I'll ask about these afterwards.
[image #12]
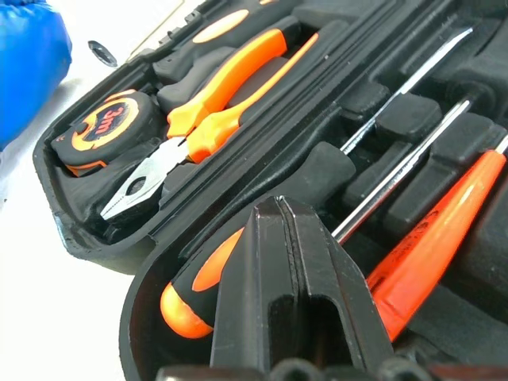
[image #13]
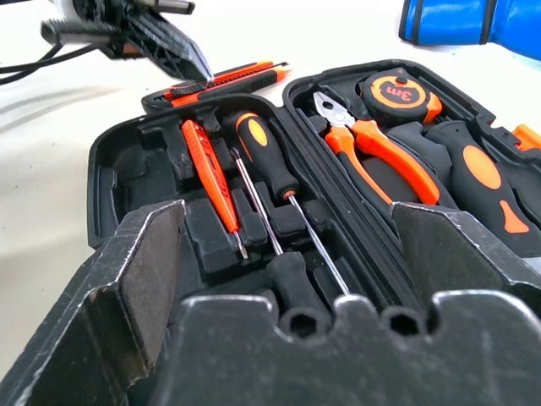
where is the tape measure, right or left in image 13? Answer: right
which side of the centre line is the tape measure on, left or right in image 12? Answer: left
